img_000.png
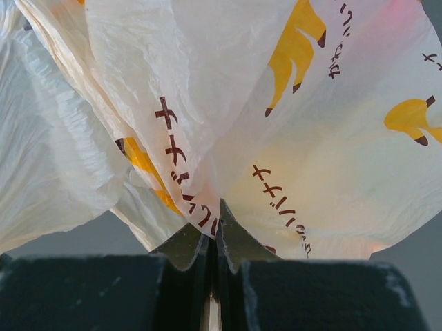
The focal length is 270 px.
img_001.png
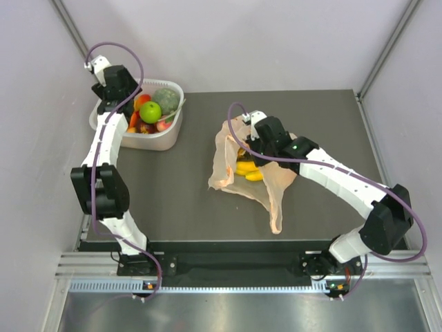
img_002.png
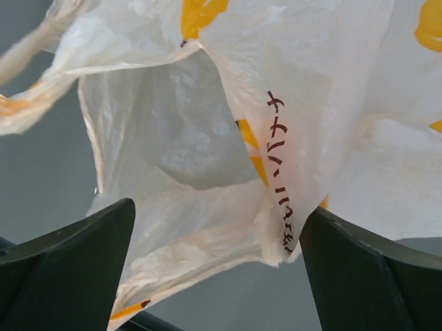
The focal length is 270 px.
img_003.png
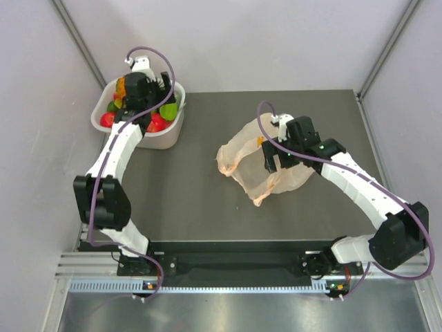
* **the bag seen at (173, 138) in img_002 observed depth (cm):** 29.5
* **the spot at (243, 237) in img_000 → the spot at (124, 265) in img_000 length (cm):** 6.3
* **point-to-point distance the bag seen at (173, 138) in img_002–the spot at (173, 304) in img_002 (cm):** 21.5
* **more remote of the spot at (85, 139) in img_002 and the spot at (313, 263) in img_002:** spot at (85, 139) in img_002
